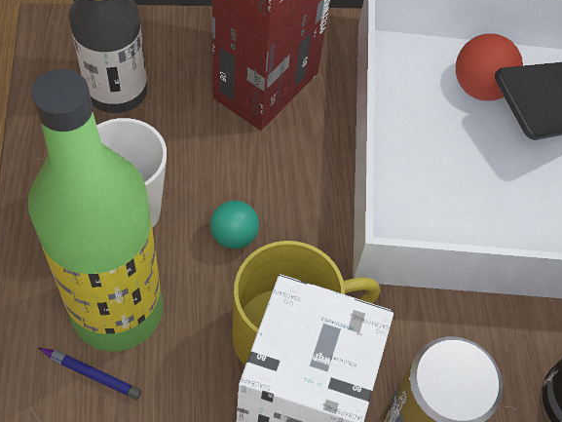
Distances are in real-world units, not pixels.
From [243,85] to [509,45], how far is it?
0.859 ft

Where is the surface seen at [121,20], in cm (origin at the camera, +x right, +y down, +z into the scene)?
(-13.6, -16.2, 73.1)

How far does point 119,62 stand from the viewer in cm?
76.3

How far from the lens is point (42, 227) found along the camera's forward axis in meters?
0.547

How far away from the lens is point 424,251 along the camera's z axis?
27.35 inches

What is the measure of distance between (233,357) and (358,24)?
389 millimetres

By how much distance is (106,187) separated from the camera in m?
0.527

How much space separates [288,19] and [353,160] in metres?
0.162

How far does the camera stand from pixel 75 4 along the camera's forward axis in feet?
2.406

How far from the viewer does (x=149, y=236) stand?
599mm

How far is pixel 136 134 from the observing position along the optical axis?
71.8 centimetres

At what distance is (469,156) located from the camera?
82.4 centimetres

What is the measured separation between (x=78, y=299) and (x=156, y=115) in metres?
0.259

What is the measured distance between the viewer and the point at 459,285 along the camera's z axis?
0.746 m

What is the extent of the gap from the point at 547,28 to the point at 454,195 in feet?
0.731

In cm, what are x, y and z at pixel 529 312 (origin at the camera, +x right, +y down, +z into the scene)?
(22.2, 9.1, 74.9)

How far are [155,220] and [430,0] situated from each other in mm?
356

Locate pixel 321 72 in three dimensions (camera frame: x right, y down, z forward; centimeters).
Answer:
(4.2, -14.2, 86.6)
